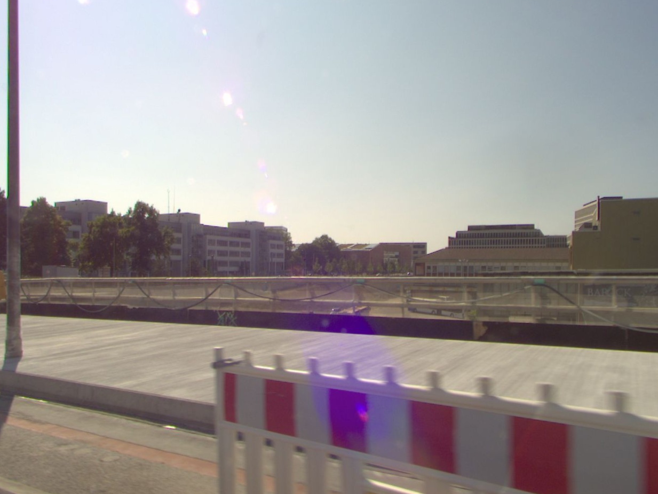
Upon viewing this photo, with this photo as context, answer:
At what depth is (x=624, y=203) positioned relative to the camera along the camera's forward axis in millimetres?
80550

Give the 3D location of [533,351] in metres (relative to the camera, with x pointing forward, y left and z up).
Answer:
(8.34, -3.22, -1.59)

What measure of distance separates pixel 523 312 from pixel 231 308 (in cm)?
692

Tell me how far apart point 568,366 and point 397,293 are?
4112 millimetres

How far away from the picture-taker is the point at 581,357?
776 cm

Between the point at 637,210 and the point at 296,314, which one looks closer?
the point at 296,314

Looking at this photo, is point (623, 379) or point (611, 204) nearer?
point (623, 379)

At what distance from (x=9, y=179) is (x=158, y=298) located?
21.1 feet

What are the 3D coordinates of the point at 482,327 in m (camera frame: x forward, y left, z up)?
(9.96, -2.89, -1.47)

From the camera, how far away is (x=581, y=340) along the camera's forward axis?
909 cm

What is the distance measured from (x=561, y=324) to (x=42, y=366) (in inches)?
336

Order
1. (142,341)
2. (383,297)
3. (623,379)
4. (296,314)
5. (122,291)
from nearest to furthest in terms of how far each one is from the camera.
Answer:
1. (623,379)
2. (142,341)
3. (383,297)
4. (296,314)
5. (122,291)

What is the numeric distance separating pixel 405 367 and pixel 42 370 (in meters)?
5.12

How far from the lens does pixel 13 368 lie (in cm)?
744

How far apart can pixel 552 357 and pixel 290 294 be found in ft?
19.8

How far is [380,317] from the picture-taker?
35.9 feet

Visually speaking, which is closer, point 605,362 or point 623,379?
point 623,379

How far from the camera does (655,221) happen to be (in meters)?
78.8

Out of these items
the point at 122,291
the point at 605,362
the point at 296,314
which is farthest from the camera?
the point at 122,291

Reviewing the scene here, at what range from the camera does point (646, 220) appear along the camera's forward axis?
79.3m

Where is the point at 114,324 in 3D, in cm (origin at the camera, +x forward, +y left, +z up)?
(1292, 541, -187)

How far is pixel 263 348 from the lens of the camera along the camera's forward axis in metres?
8.92

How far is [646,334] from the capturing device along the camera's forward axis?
8.67 metres
